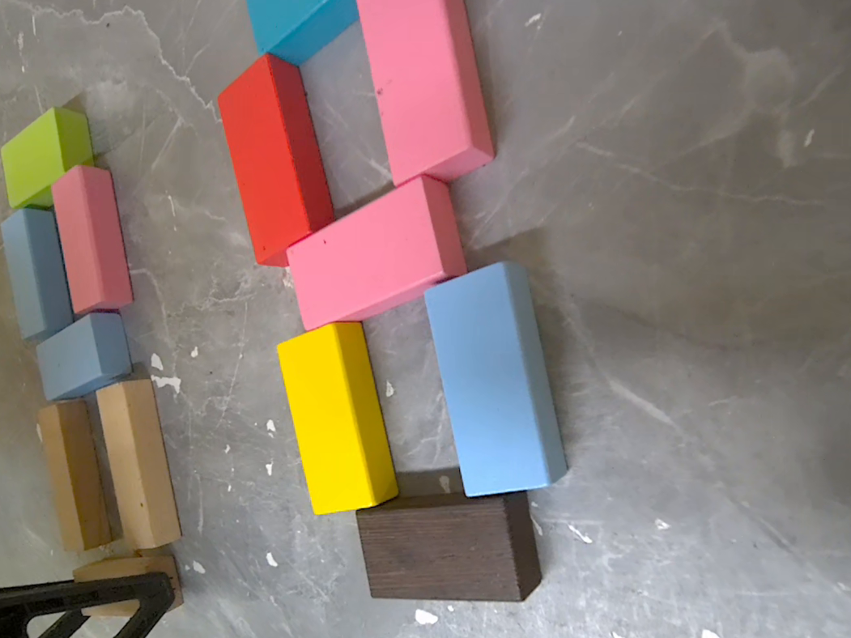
The camera is separated from the dark brown block at (448,547) by 172 mm.
A gripper closing on the dark brown block at (448,547) needs an opening of about 31 mm.
